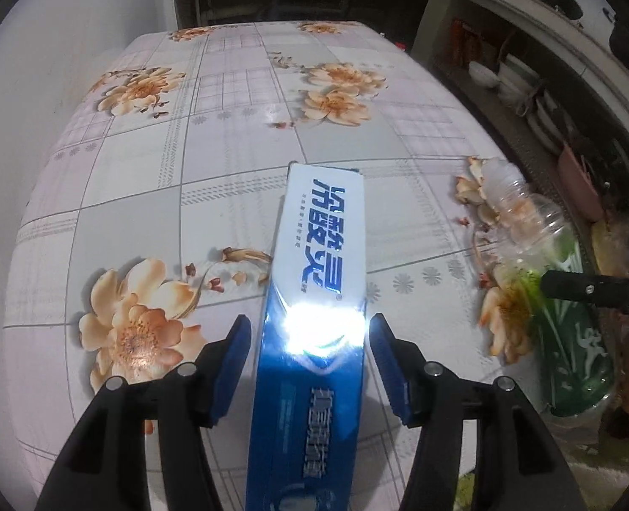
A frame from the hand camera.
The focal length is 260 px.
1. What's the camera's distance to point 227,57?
284 mm.
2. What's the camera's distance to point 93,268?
136 mm.
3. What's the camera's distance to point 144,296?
137 mm.
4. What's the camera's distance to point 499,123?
588 mm.
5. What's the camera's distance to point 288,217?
133 mm.
